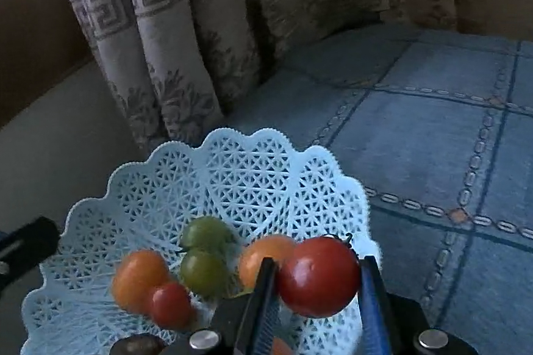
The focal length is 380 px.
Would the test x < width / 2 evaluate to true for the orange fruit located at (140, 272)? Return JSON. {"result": "yes"}
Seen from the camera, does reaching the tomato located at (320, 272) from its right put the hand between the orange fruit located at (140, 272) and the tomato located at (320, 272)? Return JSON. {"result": "no"}
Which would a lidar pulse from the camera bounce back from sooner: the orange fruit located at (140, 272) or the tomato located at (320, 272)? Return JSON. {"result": "the tomato"}
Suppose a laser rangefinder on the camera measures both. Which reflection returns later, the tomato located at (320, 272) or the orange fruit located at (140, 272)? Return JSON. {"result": "the orange fruit"}
